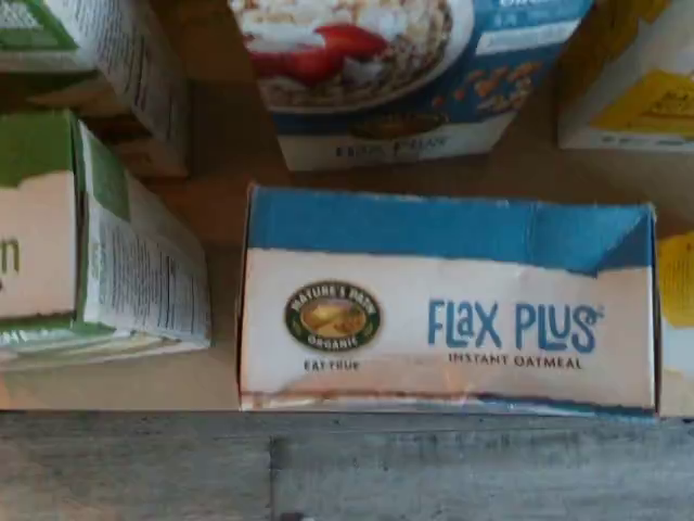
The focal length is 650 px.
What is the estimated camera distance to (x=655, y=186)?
16.19 inches

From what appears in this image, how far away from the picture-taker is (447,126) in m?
0.339

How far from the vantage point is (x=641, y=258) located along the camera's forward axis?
0.199m

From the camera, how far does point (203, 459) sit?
46.1cm

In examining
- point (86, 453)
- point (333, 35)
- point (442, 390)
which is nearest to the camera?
point (442, 390)

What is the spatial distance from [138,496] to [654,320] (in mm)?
382

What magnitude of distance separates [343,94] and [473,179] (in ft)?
0.495

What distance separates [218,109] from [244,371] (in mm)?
258

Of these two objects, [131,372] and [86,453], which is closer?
[131,372]

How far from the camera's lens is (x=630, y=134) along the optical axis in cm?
37.7

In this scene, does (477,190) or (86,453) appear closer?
(477,190)

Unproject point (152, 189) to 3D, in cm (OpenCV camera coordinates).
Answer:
(-12.5, -5.1, 40.1)

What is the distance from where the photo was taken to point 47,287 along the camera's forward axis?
0.190m

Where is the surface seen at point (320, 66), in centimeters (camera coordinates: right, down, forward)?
(-1.4, -7.9, 25.3)

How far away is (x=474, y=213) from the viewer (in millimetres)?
201

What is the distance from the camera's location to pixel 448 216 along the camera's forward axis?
0.200m

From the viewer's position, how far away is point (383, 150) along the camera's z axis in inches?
14.50

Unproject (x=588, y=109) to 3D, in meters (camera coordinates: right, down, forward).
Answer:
(0.128, -0.090, 0.364)

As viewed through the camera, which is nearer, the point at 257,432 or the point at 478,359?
the point at 478,359

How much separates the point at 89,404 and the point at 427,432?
0.225 metres

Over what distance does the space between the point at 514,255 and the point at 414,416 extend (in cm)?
28.8

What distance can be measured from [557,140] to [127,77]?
0.849 feet

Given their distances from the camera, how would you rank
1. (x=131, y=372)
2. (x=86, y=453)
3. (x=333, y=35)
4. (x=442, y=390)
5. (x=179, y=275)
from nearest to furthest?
(x=442, y=390) → (x=333, y=35) → (x=179, y=275) → (x=131, y=372) → (x=86, y=453)
